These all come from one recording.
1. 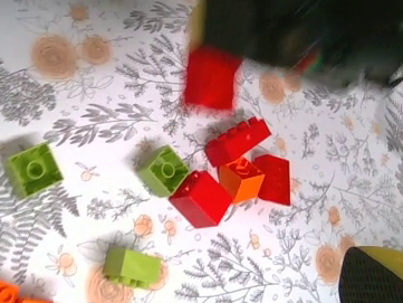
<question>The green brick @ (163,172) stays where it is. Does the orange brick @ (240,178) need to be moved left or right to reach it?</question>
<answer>Left</answer>
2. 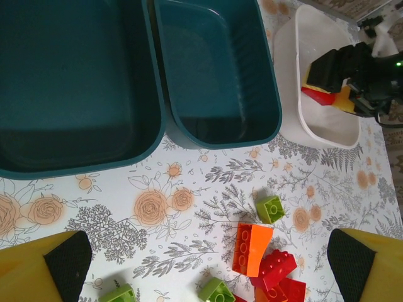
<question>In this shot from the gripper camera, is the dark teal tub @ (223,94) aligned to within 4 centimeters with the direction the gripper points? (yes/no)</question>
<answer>Yes</answer>
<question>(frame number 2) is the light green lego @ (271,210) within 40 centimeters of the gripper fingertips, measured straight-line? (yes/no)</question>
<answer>Yes</answer>
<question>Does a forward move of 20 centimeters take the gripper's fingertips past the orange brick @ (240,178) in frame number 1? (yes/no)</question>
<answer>No</answer>
